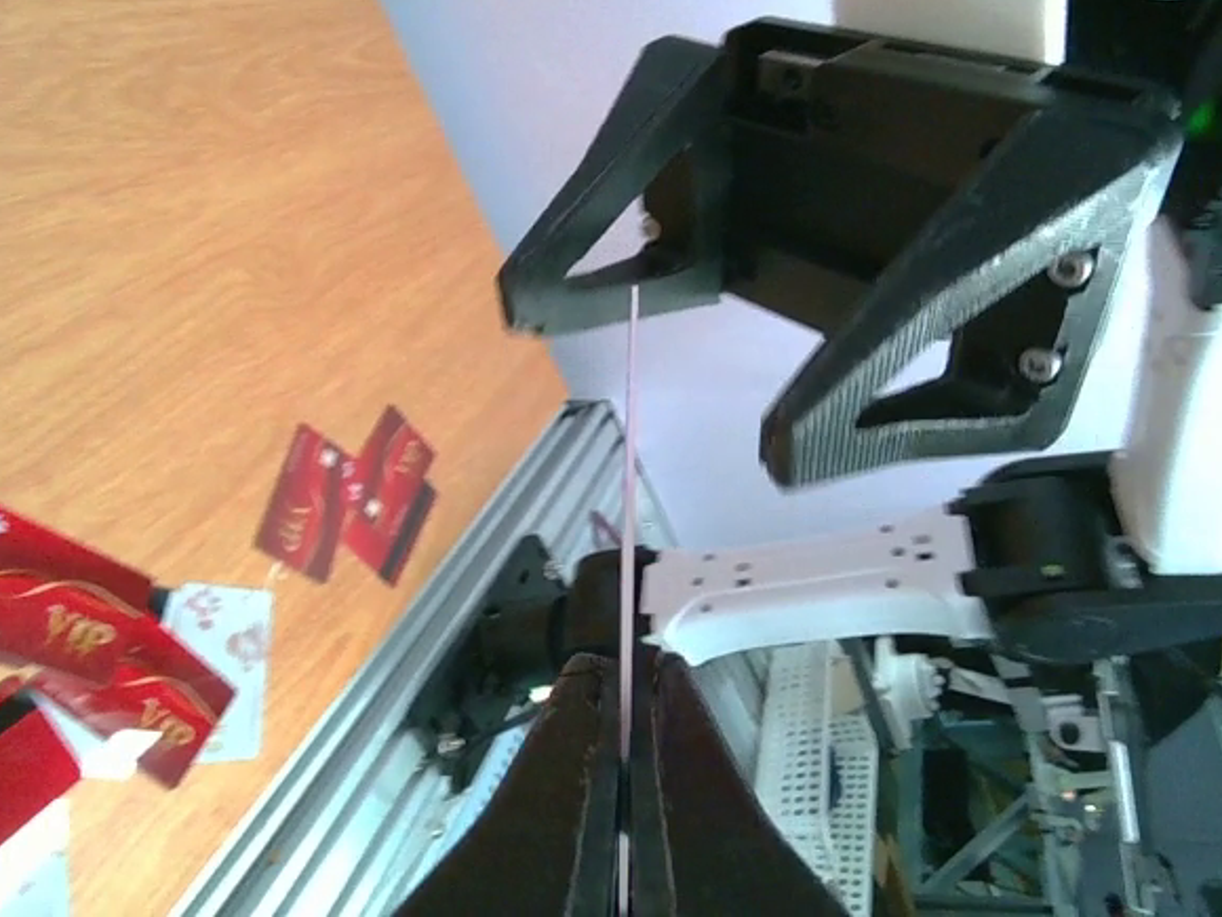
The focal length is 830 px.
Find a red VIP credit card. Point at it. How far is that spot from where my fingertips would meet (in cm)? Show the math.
Where the fingertips would meet: pixel (624, 697), depth: about 9.5 cm
Red VIP credit card: pixel (304, 515), depth: about 48.7 cm
Ahead = object depth - fingertip depth = 48.7 - 9.5 = 39.2 cm
Right of the fingertips: about -18.7 cm
Down from the fingertips: about 3.2 cm
Straight-line distance = sqrt(ahead^2 + right^2 + down^2) = sqrt(39.2^2 + (-18.7)^2 + 3.2^2) = 43.5 cm
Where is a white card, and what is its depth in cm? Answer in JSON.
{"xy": [220, 622], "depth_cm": 42.4}
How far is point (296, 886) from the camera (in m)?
0.423
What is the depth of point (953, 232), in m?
0.133
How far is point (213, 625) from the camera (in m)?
0.420
